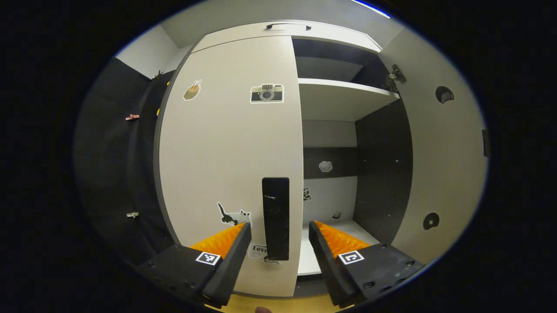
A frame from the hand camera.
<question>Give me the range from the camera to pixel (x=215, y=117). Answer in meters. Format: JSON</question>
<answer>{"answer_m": 0.190}</answer>
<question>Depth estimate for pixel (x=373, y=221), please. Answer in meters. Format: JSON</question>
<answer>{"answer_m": 0.323}</answer>
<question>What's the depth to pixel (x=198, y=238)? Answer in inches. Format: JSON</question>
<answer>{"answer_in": 7.6}</answer>
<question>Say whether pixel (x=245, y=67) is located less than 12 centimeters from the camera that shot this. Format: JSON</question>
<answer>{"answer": false}</answer>
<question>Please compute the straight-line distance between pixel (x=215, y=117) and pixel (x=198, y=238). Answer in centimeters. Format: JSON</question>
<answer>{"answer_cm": 25.0}</answer>
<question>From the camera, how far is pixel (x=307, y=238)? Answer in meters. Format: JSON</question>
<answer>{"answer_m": 0.391}</answer>
